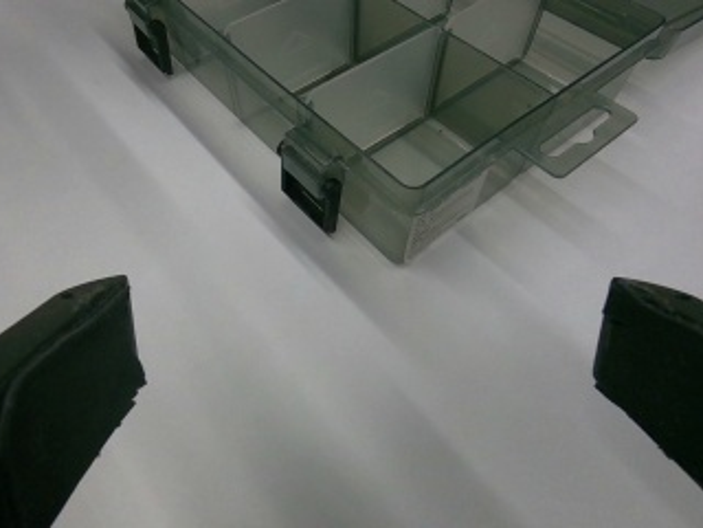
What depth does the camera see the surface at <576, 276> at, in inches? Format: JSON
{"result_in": 6.5}

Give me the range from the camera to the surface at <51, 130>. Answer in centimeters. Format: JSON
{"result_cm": 19.6}

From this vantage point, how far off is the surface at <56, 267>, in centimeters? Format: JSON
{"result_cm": 16.0}

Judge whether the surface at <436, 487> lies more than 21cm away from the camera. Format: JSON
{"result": false}

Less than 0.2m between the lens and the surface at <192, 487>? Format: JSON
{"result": true}

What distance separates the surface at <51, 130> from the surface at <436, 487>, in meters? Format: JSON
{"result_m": 0.202}

